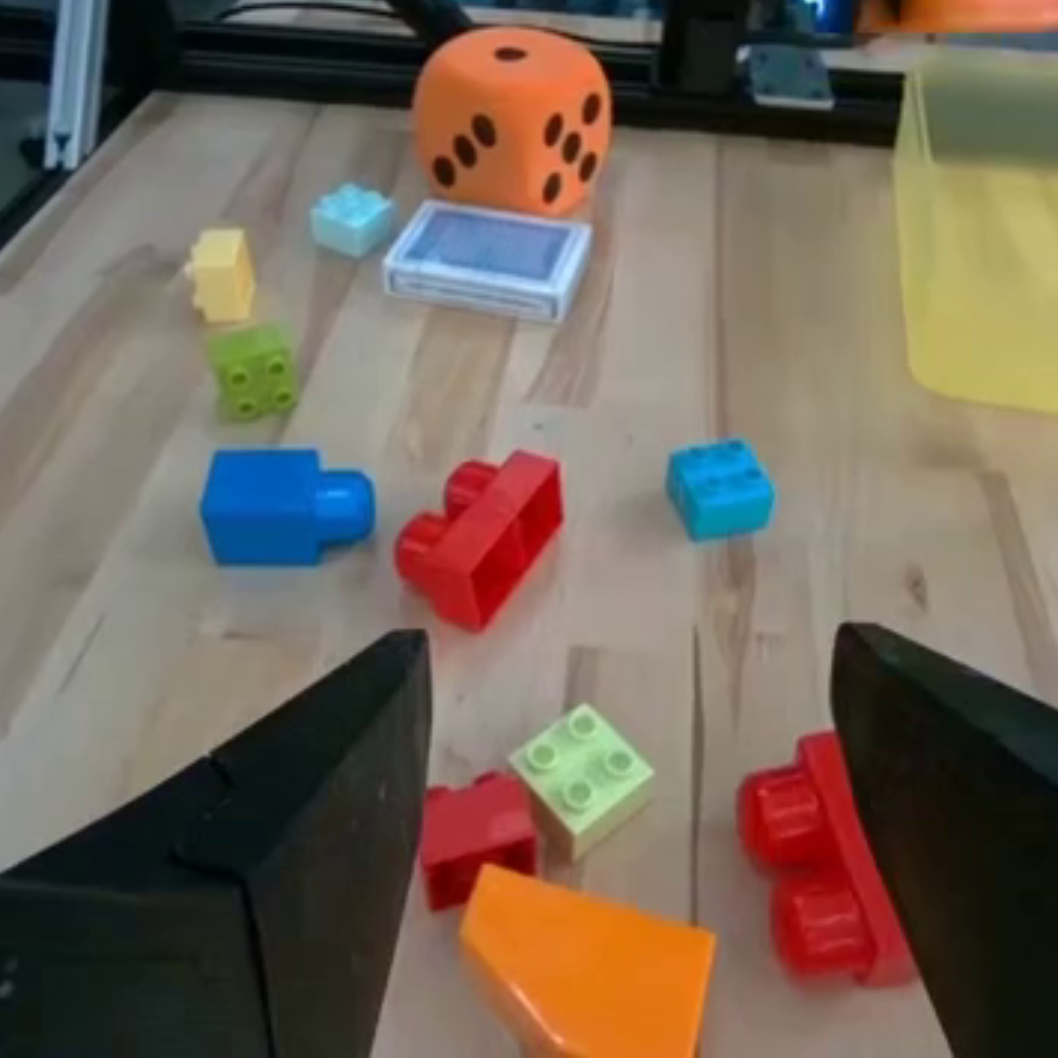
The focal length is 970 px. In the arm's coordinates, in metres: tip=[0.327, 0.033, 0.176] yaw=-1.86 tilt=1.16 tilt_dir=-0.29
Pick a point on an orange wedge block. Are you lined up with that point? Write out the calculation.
Orange wedge block: pixel (582, 970)
Spot straight below the gripper: below the picture
Error right in the picture ≈ -0.007 m
Error up in the picture ≈ 0.026 m
Picture right, in the arm's axes = (cos(yaw), sin(yaw)) = (cos(-1.86), sin(-1.86)) = (-0.285, -0.958)
Picture up, in the arm's axes = (-sin(yaw), cos(yaw)) = (0.958, -0.285)
Move = error right * picture right + error up * picture up = -0.007 * (-0.285, -0.958) + 0.026 * (0.958, -0.285) = (0.027, -0.001) m
Target = tip + move = (0.327, 0.033) + (0.027, -0.001) = (0.354, 0.032) m
Length of the move = sqrt(0.027^2 + (-0.001)^2) = 0.027 m
Lined up (within 0.02 m)? 0.027 >= 0.02, so no
